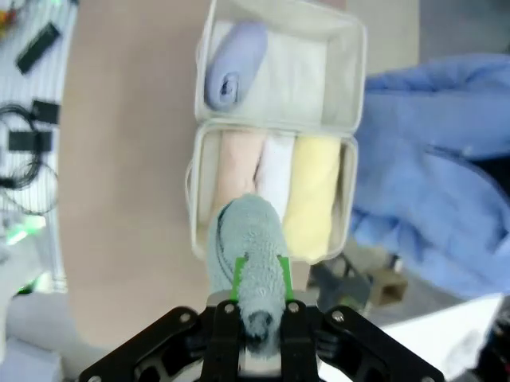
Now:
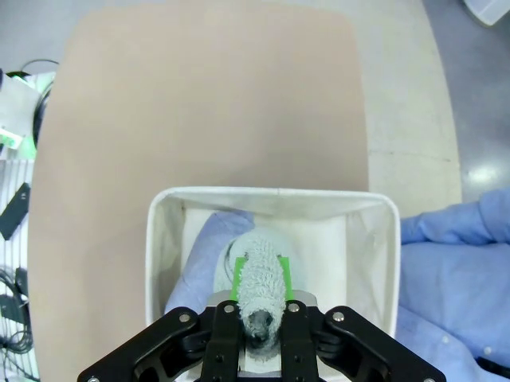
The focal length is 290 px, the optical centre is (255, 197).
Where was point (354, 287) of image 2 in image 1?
[331, 89]
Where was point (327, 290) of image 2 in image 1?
[312, 91]
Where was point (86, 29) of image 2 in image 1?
out of view
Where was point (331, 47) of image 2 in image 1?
out of view
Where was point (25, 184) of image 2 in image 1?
[50, 22]
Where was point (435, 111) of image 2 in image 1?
[405, 21]
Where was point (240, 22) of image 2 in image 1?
out of view
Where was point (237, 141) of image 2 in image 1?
out of view
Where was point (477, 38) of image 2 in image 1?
out of view
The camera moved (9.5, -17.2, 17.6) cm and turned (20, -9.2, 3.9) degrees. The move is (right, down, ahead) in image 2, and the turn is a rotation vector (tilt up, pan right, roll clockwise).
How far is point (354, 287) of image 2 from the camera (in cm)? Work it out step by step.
Same point in image 1: (331, 89)
Lens distortion: too large to triangulate
Depth by eye: about 39.7 cm
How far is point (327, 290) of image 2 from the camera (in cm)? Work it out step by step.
Same point in image 1: (312, 91)
Lens distortion: too large to triangulate
Depth by eye: about 42.2 cm
